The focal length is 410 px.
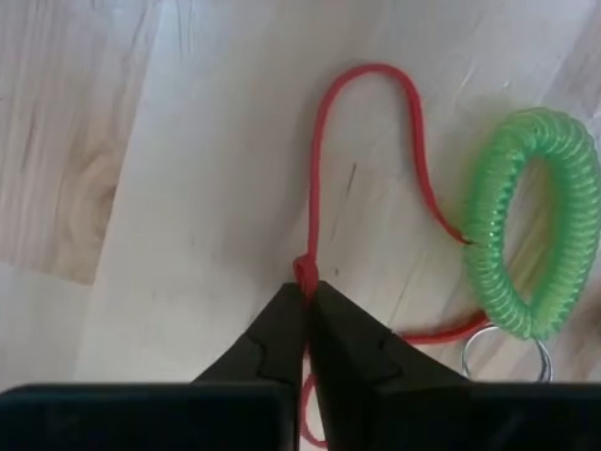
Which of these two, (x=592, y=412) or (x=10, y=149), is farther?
(x=10, y=149)

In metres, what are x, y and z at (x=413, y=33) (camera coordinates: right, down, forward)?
(0.024, -0.042, 0.090)

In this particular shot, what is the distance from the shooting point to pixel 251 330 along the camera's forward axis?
0.246ft

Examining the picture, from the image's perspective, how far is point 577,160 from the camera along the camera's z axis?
10.2 centimetres

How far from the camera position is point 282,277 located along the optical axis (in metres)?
0.110

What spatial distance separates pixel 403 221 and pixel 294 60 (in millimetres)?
48

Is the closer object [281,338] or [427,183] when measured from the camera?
[281,338]

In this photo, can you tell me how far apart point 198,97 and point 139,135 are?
0.054 feet

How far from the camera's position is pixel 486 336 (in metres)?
0.125

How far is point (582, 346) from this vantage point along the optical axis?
0.428 feet

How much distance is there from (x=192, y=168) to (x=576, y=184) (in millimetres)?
94

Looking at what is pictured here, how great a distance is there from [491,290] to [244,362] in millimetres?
74

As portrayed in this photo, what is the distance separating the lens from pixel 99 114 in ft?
0.290

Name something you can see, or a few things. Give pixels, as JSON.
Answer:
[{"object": "green coil ring", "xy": [530, 238]}, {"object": "thin red rubber band", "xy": [316, 163]}]

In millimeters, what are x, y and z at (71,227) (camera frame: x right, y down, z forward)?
(-57, 0, 97)

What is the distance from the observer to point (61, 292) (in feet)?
0.340

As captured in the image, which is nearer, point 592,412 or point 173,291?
point 592,412

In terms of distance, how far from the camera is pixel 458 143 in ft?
0.330
